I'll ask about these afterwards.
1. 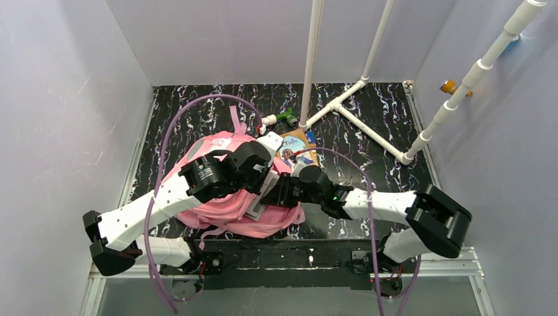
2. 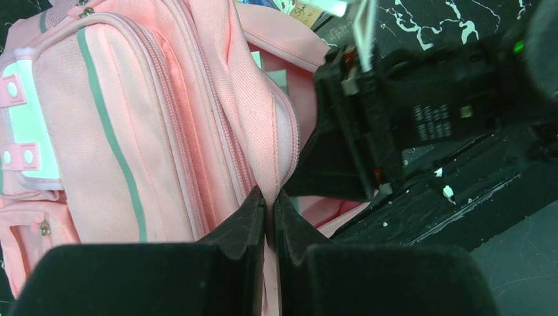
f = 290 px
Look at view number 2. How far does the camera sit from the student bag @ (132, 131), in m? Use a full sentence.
From where the picture was taken, the student bag @ (132, 131) is about 0.154 m away.
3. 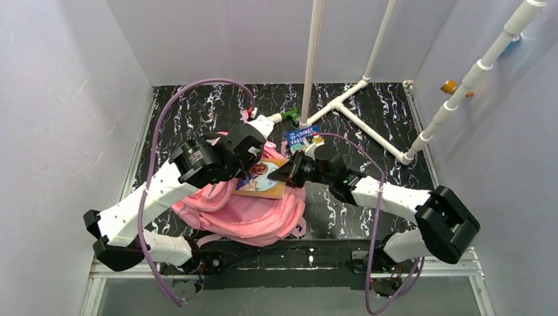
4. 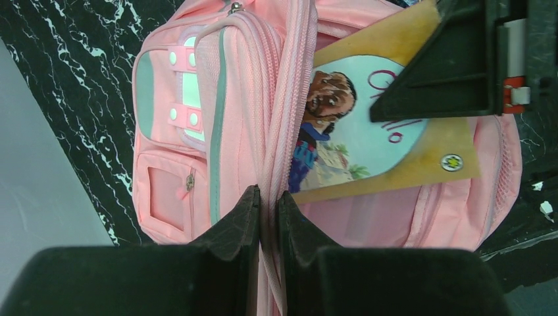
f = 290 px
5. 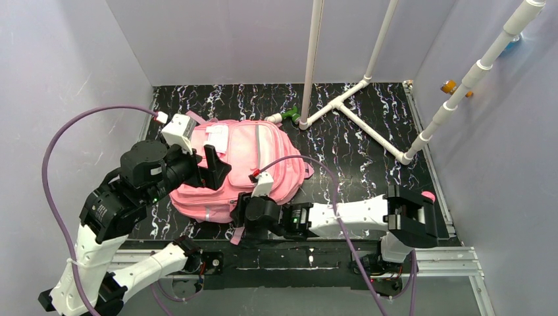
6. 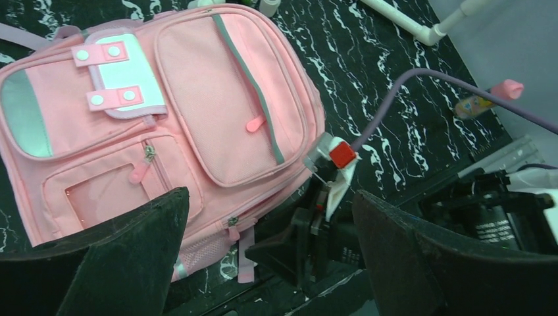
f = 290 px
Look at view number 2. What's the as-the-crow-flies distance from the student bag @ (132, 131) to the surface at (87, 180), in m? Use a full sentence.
Taking depth into account, the student bag @ (132, 131) and the surface at (87, 180) are 0.047 m apart.
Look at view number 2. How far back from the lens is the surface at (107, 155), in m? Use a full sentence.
Measured from the camera, the surface at (107, 155) is 0.162 m away.
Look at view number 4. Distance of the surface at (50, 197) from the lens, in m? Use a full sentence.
From the lens, the surface at (50, 197) is about 0.534 m away.
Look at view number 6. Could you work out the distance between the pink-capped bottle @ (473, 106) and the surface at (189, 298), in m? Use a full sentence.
The pink-capped bottle @ (473, 106) and the surface at (189, 298) are 0.686 m apart.
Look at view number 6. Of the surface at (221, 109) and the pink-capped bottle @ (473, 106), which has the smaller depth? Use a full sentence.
In the depth comparison of the surface at (221, 109) and the pink-capped bottle @ (473, 106), the closer one is the surface at (221, 109).
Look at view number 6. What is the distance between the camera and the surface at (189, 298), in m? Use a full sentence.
The range from the camera to the surface at (189, 298) is 0.438 m.
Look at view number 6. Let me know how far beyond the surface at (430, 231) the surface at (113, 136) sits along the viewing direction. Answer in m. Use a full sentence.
The surface at (113, 136) is farther from the camera than the surface at (430, 231) by 0.226 m.
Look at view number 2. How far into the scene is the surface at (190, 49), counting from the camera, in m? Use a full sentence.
From the lens, the surface at (190, 49) is about 0.148 m away.
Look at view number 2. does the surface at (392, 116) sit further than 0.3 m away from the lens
Nope
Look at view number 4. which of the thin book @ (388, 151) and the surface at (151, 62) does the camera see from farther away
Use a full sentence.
Depth comparison of the thin book @ (388, 151) and the surface at (151, 62): the farther is the surface at (151, 62).
